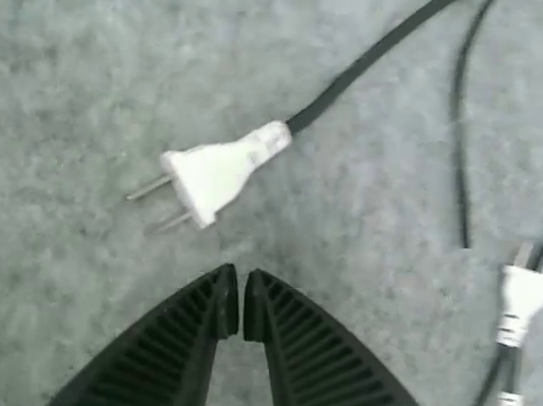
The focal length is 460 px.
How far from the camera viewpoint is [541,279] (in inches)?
8.92

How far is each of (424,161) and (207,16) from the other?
0.109 meters

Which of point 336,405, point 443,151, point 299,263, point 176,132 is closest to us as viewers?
point 336,405

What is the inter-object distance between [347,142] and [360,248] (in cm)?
4.3

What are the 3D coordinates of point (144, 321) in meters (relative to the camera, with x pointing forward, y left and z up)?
(0.103, 0.028, -0.026)

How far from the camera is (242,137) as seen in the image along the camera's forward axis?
157mm

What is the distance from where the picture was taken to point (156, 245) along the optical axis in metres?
0.145

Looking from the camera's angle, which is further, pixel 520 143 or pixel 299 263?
pixel 520 143

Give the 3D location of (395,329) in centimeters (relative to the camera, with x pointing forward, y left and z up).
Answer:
(19.8, -5.4, -5.5)

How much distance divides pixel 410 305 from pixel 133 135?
13.6 cm

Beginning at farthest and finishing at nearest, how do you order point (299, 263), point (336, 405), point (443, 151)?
1. point (443, 151)
2. point (299, 263)
3. point (336, 405)

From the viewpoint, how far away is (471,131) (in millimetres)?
212

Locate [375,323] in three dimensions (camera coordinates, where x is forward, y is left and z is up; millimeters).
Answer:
(192, -44, -50)

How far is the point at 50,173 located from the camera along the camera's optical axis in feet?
0.425

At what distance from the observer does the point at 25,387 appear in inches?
5.13

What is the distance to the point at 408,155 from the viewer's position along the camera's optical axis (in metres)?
0.194

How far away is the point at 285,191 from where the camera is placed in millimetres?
166

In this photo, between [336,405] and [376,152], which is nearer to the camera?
[336,405]

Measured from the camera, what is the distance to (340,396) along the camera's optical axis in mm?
86

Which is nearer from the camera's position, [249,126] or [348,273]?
[249,126]

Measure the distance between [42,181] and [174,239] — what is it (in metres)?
0.042

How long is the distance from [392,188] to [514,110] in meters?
0.088

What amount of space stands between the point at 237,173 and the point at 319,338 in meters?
0.071
